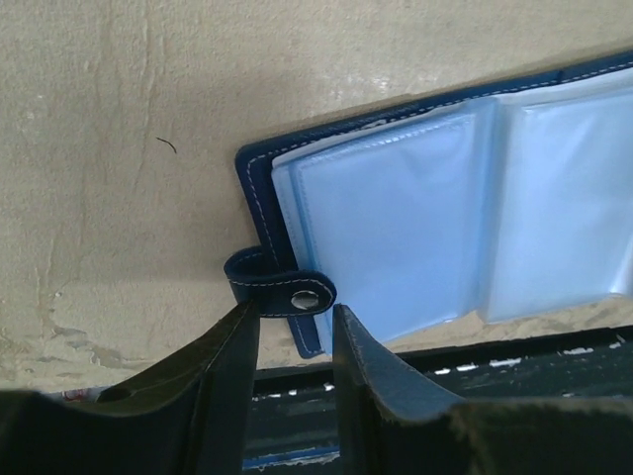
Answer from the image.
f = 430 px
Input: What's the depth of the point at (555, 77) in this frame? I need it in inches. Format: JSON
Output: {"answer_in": 5.1}
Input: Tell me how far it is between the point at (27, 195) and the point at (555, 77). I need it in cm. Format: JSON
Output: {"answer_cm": 16.3}
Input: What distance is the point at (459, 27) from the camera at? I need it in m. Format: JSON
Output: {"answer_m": 0.118}
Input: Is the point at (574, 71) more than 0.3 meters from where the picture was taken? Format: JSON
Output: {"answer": false}
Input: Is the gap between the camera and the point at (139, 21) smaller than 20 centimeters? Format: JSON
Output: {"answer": true}
